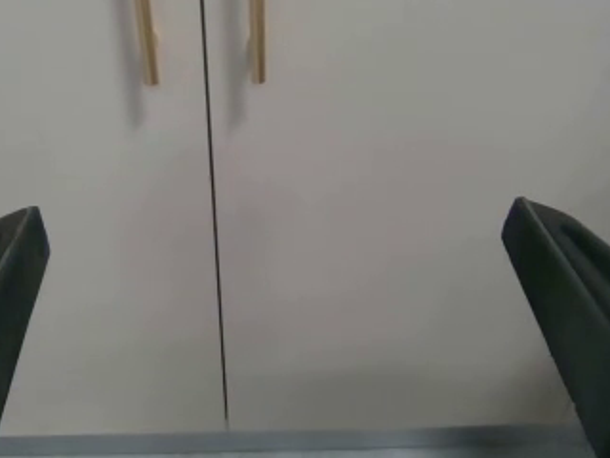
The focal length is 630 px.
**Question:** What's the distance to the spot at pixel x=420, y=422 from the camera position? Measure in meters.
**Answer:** 0.747 meters

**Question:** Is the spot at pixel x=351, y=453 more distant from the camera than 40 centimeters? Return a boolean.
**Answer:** true

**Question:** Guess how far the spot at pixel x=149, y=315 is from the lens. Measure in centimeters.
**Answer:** 61.6 centimeters

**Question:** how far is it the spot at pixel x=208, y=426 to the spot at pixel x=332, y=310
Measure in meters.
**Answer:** 0.225 meters

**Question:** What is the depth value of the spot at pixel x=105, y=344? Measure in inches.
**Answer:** 24.9 inches

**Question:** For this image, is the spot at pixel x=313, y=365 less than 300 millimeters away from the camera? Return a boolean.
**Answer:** false

